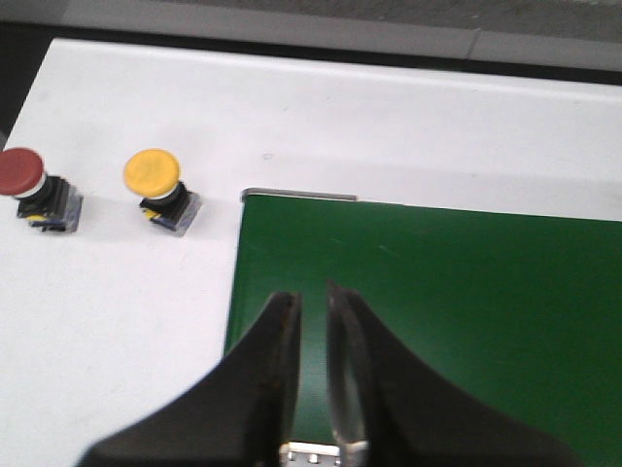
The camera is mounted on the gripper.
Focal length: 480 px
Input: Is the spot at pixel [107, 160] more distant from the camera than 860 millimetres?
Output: No.
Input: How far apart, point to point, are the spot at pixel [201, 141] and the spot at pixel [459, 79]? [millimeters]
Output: 254
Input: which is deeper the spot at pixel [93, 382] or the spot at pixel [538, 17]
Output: spot at pixel [538, 17]
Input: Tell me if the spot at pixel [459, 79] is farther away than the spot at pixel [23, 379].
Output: Yes.
